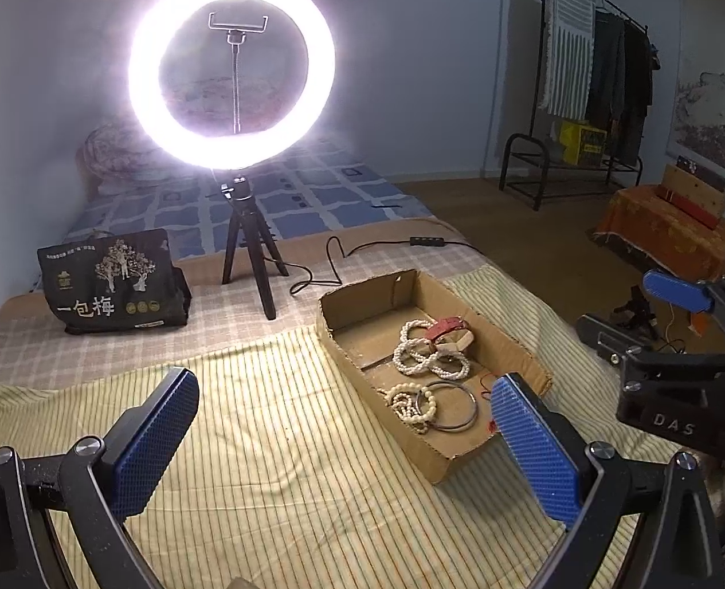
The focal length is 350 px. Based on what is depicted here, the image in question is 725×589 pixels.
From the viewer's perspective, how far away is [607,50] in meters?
1.376

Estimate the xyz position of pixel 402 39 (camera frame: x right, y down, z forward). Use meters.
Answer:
(0.228, -1.320, 1.483)

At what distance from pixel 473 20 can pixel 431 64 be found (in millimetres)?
428

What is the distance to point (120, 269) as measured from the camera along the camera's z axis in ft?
1.329

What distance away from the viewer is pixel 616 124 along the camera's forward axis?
1.776 m

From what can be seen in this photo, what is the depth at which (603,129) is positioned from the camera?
5.836 ft

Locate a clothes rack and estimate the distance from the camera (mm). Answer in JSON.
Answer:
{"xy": [593, 82], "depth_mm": 1589}

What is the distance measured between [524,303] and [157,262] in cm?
55.6

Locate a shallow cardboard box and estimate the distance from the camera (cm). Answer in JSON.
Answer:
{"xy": [341, 311], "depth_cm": 46.7}

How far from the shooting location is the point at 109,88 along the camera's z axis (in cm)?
96.9

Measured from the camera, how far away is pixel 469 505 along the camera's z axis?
11.31 inches

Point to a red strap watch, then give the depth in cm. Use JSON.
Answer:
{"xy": [446, 328], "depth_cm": 41.0}

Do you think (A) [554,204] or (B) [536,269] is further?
(A) [554,204]

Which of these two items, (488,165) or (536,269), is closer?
(536,269)

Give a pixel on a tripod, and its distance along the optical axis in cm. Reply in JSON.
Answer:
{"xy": [238, 191], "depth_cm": 44.5}

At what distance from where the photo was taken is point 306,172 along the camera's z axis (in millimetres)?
1109

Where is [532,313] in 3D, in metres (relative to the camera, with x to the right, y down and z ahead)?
(0.270, 0.033, 0.516)

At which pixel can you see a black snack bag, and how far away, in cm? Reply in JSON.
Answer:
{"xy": [112, 283], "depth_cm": 40.8}

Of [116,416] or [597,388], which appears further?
[597,388]

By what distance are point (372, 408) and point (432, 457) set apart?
104mm

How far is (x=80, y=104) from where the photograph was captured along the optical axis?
0.805 metres

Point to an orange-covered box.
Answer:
[673,238]

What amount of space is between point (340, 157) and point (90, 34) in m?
1.202
